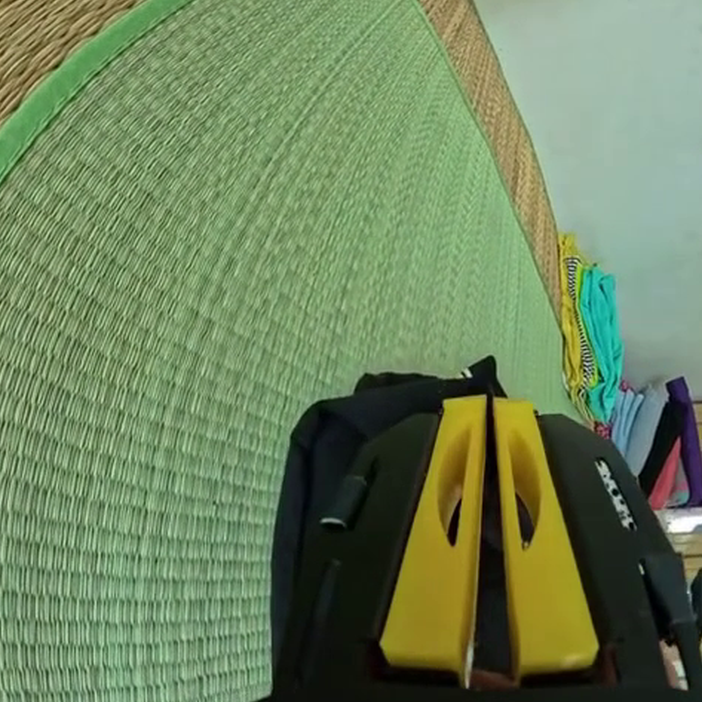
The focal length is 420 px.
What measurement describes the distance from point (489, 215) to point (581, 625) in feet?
1.556

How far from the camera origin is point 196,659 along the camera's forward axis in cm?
12.7

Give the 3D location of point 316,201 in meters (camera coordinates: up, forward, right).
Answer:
(0.081, 0.228, -0.022)

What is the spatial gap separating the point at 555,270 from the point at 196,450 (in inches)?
32.94

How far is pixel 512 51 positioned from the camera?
569 millimetres

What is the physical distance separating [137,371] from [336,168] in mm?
165

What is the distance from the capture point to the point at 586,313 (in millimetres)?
784

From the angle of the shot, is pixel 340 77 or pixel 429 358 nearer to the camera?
pixel 340 77

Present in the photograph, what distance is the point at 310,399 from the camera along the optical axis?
206mm

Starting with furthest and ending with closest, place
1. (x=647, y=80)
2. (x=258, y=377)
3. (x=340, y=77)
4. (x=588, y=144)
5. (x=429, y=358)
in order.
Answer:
(x=588, y=144) > (x=647, y=80) > (x=429, y=358) > (x=340, y=77) > (x=258, y=377)

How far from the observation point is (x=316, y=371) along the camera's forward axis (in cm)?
21.3

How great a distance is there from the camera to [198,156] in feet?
0.546

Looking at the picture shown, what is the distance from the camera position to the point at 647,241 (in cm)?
81.0

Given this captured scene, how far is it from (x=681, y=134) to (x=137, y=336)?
2.888 ft

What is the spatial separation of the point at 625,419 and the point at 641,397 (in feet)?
0.365

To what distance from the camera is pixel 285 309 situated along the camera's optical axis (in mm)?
201

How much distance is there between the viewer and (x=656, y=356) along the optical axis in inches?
47.33

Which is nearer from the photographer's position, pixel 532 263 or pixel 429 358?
pixel 429 358

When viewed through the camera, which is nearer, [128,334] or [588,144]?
[128,334]

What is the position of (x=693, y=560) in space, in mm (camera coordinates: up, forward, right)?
(-830, 1122, 1334)

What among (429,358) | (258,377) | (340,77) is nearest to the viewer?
(258,377)

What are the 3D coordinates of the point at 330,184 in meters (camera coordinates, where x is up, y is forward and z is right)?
(0.095, 0.239, -0.016)

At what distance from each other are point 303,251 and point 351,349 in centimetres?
6.0
